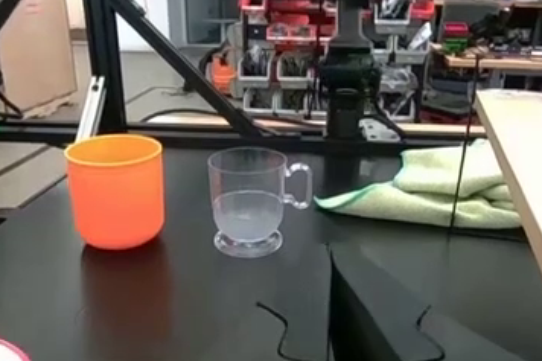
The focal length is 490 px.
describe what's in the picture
An orange cup, a clear mug with a handle and a pale green cloth sit on a dark table, with shelves of parts bins in the background.
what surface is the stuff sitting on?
A dark, slightly shiny tabletop
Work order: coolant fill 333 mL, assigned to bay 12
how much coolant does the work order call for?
It calls for 333 mL of coolant.
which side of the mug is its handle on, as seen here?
The handle is on the right side.
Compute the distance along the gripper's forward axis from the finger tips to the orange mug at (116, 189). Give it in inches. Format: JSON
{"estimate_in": 11.9}
